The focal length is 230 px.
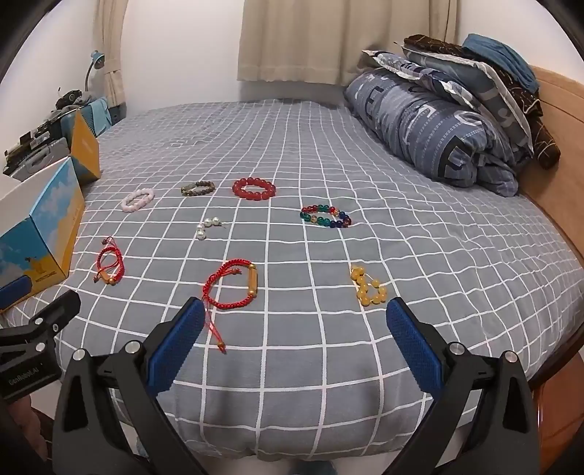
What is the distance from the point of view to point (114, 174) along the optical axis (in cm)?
44.3

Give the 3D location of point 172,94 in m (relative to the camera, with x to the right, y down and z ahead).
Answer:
(-0.756, -0.864, 0.991)

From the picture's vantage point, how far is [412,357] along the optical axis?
0.254 feet

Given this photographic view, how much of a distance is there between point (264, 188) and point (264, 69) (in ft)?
3.01

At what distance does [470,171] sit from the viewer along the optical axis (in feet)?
1.42

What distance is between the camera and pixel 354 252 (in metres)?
0.28

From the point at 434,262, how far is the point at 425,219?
10.8 cm

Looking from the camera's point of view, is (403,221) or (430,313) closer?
(430,313)

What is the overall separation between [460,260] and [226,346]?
31.2 cm

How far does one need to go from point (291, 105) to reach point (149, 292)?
1.10 meters

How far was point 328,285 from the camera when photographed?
9.31 inches

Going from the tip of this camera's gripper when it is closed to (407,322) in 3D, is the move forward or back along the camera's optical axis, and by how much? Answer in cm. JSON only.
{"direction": "back", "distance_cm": 4.2}

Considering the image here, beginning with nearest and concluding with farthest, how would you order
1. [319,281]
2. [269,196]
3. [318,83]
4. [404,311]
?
[404,311], [319,281], [269,196], [318,83]

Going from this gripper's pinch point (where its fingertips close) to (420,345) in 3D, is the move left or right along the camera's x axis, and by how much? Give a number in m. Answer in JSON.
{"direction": "right", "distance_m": 0.048}

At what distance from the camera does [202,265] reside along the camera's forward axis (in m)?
0.24

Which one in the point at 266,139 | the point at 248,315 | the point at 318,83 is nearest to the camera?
the point at 248,315

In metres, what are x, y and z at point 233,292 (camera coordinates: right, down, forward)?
(-0.066, 0.056, 0.216)

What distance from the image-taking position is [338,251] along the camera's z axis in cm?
27.7

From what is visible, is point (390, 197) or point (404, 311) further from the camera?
point (390, 197)

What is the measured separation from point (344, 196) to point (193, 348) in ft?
1.07

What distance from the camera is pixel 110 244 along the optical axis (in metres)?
0.24

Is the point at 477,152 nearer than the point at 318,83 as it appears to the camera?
Yes

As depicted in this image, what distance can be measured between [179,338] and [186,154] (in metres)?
0.62

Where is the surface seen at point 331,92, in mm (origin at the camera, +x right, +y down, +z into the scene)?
(187, -814, 1067)

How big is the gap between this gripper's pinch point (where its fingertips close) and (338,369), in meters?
0.08

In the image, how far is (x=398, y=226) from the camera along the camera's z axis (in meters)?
0.32

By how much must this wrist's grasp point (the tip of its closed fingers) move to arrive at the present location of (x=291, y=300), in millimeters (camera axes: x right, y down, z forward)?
(-8, 25, 87)
